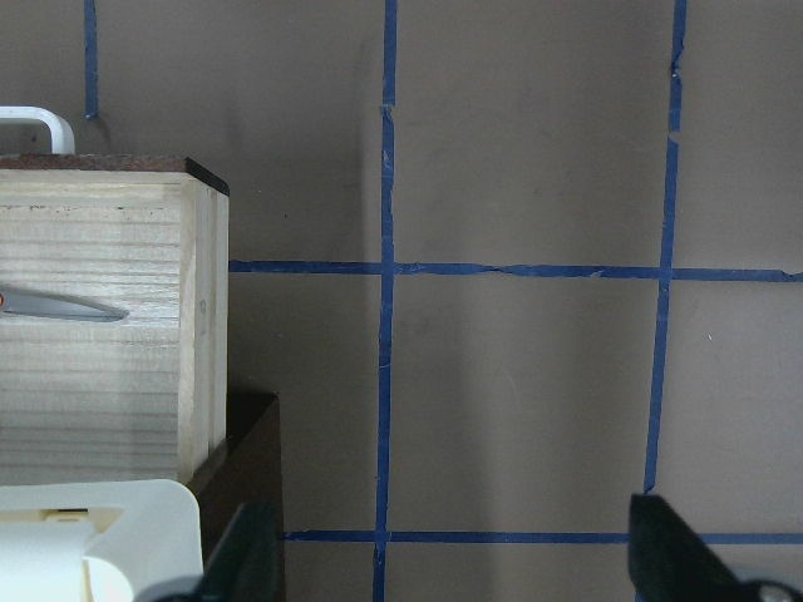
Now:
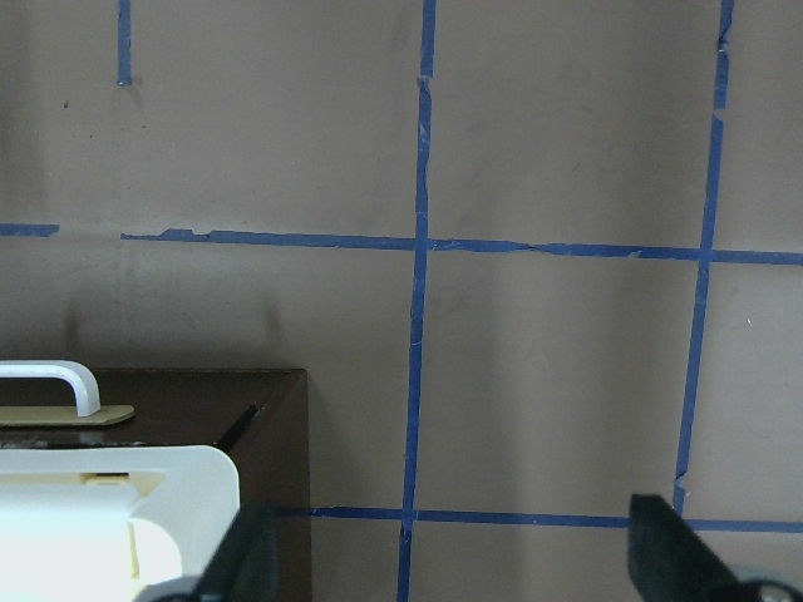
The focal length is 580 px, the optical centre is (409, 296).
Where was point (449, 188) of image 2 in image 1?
[414, 213]
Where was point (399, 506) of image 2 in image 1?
[372, 527]
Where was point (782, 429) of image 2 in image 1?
[746, 441]
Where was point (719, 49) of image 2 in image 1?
[672, 74]
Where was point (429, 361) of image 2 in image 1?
[399, 383]
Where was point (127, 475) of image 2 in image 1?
[86, 511]
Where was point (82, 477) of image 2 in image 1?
[42, 513]
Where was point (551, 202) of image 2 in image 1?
[514, 225]
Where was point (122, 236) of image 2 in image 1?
hidden
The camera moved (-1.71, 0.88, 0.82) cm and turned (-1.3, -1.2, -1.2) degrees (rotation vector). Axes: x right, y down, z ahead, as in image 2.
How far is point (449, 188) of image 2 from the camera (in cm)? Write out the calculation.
Same point in image 1: (414, 213)
Lens distortion: small
Without the rotation = (414, 213) rotated by (1.3, 1.2, 1.2) degrees = (428, 200)
Disparity in x = 428 - 449 = -21 px
Pixels from centre = 428 - 409 = 19 px
Depth = (focal length × move right - pixels from centre × move ahead) / disparity = (580 × (-1.71) - 19 × 0.82) / (-21) = (-991.8 - 15.58) / (-21) = -1007.38 / (-21) = 48.0 cm
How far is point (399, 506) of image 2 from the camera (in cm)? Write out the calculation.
Same point in image 1: (372, 527)
Lens distortion: small
Without the rotation = (372, 527) rotated by (1.3, 1.2, 1.2) degrees = (380, 511)
Disparity in x = 380 - 399 = -19 px
Pixels from centre = 380 - 409 = -29 px
Depth = (focal length × move right - pixels from centre × move ahead) / disparity = (580 × (-1.71) - (-29) × 0.82) / (-19) = (-991.8 - (-23.78)) / (-19) = -968.02 / (-19) = 50.9 cm
